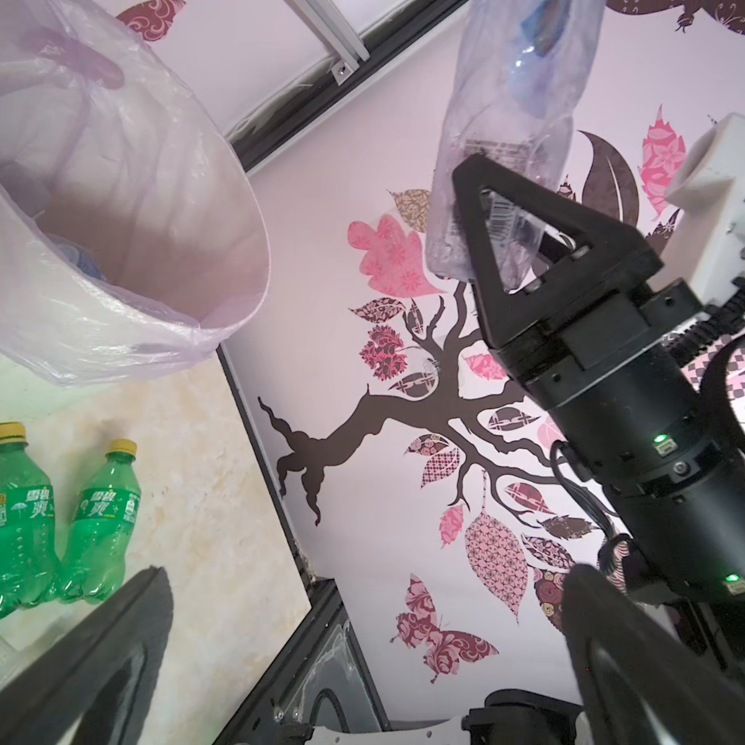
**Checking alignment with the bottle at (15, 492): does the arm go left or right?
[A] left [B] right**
[A]

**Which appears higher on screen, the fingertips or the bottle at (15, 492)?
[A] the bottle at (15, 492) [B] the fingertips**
[A]

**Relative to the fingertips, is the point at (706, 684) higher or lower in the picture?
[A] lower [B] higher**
[A]

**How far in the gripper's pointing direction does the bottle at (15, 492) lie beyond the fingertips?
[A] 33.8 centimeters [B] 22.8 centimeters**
[B]

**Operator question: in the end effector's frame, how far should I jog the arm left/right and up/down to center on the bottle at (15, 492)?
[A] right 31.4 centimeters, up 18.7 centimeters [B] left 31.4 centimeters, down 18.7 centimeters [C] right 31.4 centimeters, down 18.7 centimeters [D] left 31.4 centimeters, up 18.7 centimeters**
[B]

